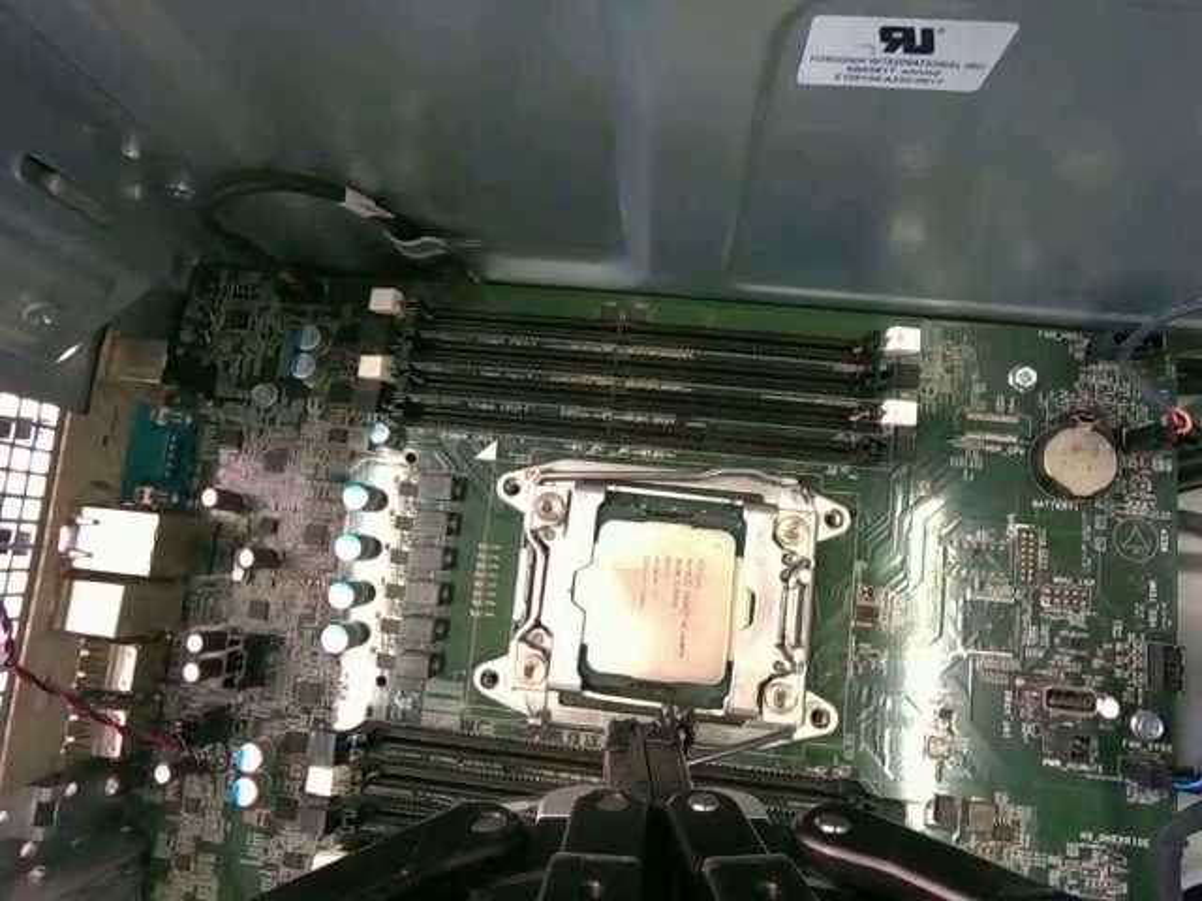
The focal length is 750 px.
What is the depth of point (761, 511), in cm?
21.4
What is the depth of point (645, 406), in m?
0.224
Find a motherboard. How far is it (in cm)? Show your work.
Position in the image: (519, 517)
Endpoints: (188, 584), (1174, 582)
Size in the image = sqrt((1174 - 188)^2 + (584 - 582)^2) = 986 px
Physical size ≈ 29.2 cm
Distance = focal length * physical size / size in the image = 750 * 29.2 / 986 = 22.2 cm
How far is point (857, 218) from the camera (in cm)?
17.5
